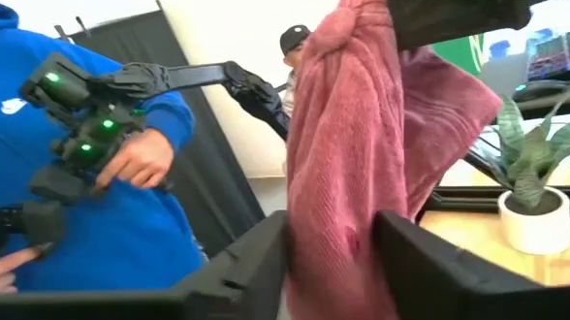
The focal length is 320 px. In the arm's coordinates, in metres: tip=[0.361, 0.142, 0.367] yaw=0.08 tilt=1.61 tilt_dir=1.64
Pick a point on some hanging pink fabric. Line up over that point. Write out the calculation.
Hanging pink fabric: at (345, 177)
Where the gripper would land: (336, 221)
Offset right in the image ~ 0.007 m
Offset up in the image ~ -0.001 m
Image right, in the arm's axes = (cos(yaw), sin(yaw)) = (cos(0.08), sin(0.08)) = (0.997, 0.080)
Image up, in the arm's axes = (-sin(yaw), cos(yaw)) = (-0.080, 0.997)
Move = offset right * image right + offset up * image up = 0.007 * (0.997, 0.080) + (-0.001) * (-0.080, 0.997) = (0.007, 0.000) m
Goal = tip + move = (0.361, 0.142) + (0.007, 0.000) = (0.368, 0.142) m
Distance to move = sqrt(0.007**2 + 0.000**2) = 0.007 m
Lined up before the move (within 0.02 m)? 0.007 < 0.02, so yes
